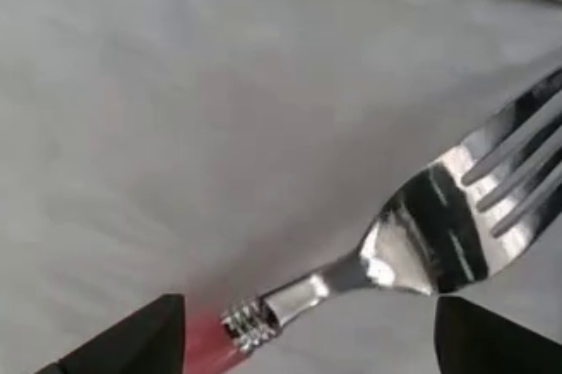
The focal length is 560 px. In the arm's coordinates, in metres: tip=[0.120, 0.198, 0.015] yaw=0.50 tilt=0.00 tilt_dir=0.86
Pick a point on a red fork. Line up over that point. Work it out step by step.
Red fork: at (393, 258)
Going straight down, the gripper lands at: (310, 291)
Gap right in the picture ≈ 0.017 m
Gap up in the picture ≈ 0.008 m
Picture right, in the arm's axes = (cos(yaw), sin(yaw)) = (cos(0.50), sin(0.50)) = (0.878, 0.479)
Picture up, in the arm's axes = (-sin(yaw), cos(yaw)) = (-0.479, 0.878)
Move = gap right · picture right + gap up · picture up = 0.017 · (0.878, 0.479) + 0.008 · (-0.479, 0.878) = (0.011, 0.015) m
Target = tip + move = (0.120, 0.198) + (0.011, 0.015) = (0.131, 0.213) m
Distance to move = √(0.011² + 0.015²) = 0.019 m
Lined up already (within 0.02 m)? 0.019 < 0.02, so yes
